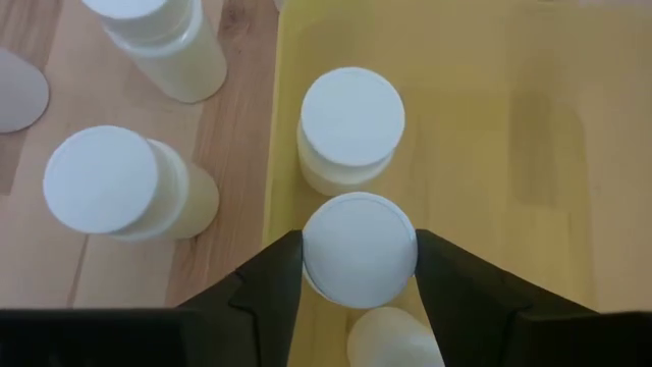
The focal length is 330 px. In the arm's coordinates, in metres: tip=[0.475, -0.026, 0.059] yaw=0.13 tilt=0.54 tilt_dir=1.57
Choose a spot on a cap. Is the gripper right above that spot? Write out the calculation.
Cap: pixel (359, 230)
Where the gripper would land: (359, 241)
Error right in the image ≈ -0.001 m
Error up in the image ≈ 0.003 m
Image right, in the arm's axes = (cos(yaw), sin(yaw)) = (cos(0.13), sin(0.13)) = (0.992, 0.130)
Image up, in the arm's axes = (-sin(yaw), cos(yaw)) = (-0.130, 0.992)
Move = error right × image right + error up × image up = -0.001 × (0.992, 0.130) + 0.003 × (-0.130, 0.992) = (-0.001, 0.003) m
Goal = tip + move = (0.475, -0.026) + (-0.001, 0.003) = (0.474, -0.023) m
Length of the move = √((-0.001)² + 0.003²) = 0.003 m
Lined up (within 0.02 m)? 0.003 < 0.02, so yes
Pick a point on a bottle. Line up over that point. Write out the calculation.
Bottle: pixel (159, 30)
Where the gripper would land: (359, 241)
Error right in the image ≈ -0.073 m
Error up in the image ≈ 0.078 m
Image right, in the arm's axes = (cos(yaw), sin(yaw)) = (cos(0.13), sin(0.13)) = (0.992, 0.130)
Image up, in the arm's axes = (-sin(yaw), cos(yaw)) = (-0.130, 0.992)
Move = error right × image right + error up × image up = -0.073 × (0.992, 0.130) + 0.078 × (-0.130, 0.992) = (-0.083, 0.068) m
Goal = tip + move = (0.475, -0.026) + (-0.083, 0.068) = (0.392, 0.042) m
Length of the move = √((-0.083)² + 0.068²) = 0.107 m
Lined up already (within 0.02 m)? 0.107 ≥ 0.02, so no
